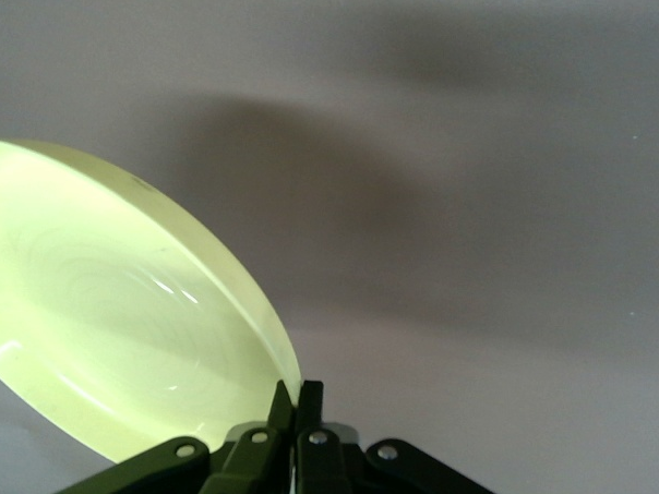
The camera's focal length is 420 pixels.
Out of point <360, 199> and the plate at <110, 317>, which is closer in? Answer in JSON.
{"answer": "plate at <110, 317>"}

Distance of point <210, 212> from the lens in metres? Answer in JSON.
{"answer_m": 0.329}

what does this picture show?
a black gripper is holding a shiny yellow-green dish by its rim in front of a plain grey surface.

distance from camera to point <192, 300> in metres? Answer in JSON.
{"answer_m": 0.157}

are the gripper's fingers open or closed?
they're closed on the rim of the dish.

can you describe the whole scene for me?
a pale yellow-green, glossy round dish fills much of the left side, with its edge pinched by a black gripper at the bottom. behind it is a plain grey surface with soft, blurry shadows across it.

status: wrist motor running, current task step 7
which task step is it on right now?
step 7

